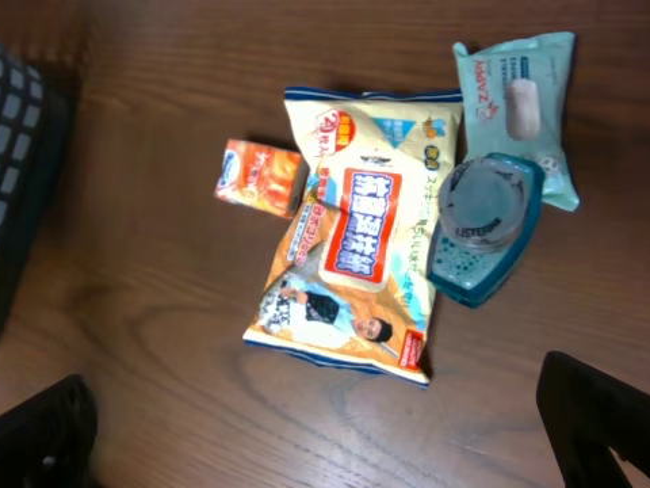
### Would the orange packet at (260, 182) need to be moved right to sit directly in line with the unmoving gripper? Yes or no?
Yes

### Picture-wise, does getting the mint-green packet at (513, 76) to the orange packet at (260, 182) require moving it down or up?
down

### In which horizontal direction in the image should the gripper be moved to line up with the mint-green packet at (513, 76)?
right

